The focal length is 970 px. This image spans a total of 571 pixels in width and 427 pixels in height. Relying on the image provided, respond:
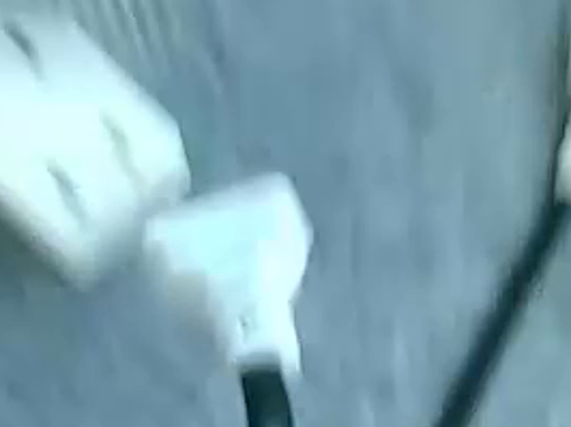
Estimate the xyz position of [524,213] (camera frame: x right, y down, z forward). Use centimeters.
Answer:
(4.9, 0.0, 19.5)

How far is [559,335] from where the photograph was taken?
0.189 meters

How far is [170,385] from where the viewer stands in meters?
0.182

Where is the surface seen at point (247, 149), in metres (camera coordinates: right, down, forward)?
(-0.007, -0.013, 0.195)

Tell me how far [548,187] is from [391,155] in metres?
0.033

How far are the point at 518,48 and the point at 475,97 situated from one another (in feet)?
0.049

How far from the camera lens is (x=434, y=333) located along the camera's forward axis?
188mm

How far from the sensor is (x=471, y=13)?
206 millimetres

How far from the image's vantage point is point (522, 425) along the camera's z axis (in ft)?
0.605

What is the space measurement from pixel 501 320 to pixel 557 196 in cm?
2.9

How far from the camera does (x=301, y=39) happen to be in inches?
7.94

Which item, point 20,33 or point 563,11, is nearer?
point 20,33

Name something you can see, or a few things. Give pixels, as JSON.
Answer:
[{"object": "black cord", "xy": [271, 417]}]

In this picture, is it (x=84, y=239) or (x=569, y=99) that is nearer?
(x=84, y=239)

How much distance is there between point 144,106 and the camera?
0.177 meters

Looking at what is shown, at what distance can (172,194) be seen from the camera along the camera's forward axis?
17.8 centimetres

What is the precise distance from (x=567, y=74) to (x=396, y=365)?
2.85 inches

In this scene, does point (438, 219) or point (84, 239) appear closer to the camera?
point (84, 239)
